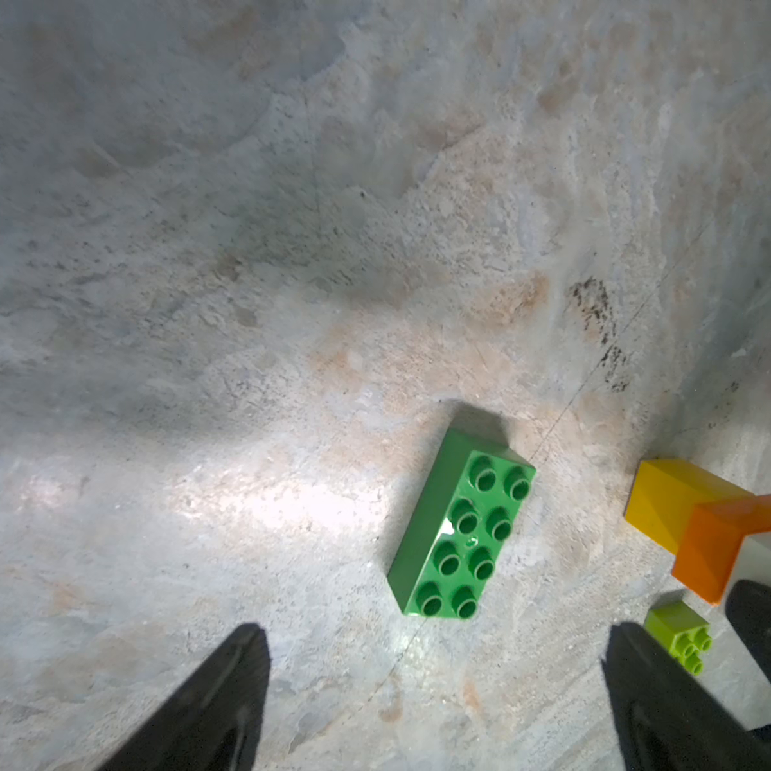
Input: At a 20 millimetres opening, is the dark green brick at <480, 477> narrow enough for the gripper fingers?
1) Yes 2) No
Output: 2)
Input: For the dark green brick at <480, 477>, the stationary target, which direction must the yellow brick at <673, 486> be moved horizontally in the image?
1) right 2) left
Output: 2)
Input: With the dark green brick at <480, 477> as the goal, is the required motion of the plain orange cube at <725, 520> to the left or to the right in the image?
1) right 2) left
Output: 2)
